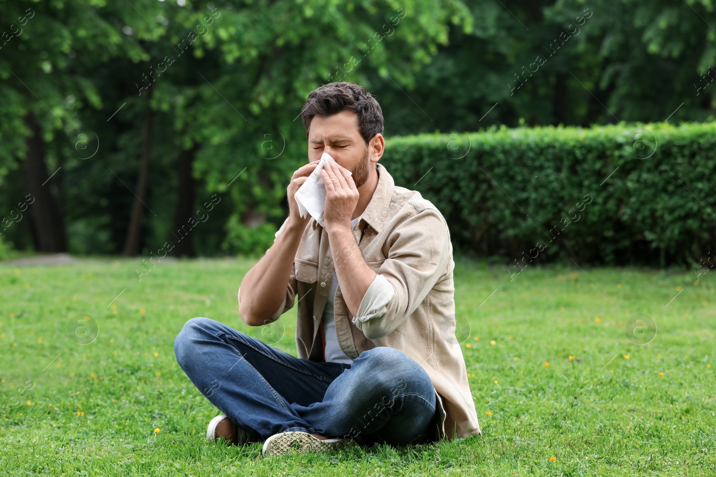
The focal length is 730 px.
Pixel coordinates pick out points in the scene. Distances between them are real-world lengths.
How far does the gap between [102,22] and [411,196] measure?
38.1 ft

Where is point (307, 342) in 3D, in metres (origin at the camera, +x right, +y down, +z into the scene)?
(-0.24, 0.49, 3.47)

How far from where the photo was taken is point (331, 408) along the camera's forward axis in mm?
3094

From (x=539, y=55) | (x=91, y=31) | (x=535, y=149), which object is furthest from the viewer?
(x=539, y=55)

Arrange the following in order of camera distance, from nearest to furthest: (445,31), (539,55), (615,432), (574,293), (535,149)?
(615,432), (574,293), (535,149), (445,31), (539,55)

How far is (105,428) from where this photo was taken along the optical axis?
3895 mm

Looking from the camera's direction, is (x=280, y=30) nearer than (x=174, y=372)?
No

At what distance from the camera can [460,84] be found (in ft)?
62.2

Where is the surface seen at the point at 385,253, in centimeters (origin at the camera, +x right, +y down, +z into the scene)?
(12, 6, 314)

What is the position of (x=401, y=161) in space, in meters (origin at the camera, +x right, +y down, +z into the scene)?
(0.66, -1.15, 10.92)

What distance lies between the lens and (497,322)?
6671 mm

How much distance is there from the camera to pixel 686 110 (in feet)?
54.7

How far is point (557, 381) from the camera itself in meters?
4.67

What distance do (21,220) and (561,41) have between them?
18.1 m

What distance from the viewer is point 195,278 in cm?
982

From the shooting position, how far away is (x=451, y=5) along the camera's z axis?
1522 centimetres

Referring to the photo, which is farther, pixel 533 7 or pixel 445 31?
pixel 533 7

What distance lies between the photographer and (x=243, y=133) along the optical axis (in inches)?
611

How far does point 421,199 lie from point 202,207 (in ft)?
67.7

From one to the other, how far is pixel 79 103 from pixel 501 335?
13.4m

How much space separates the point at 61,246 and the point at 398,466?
1954 cm

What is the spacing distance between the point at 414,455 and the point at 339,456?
327 millimetres

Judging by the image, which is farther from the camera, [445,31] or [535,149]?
[445,31]
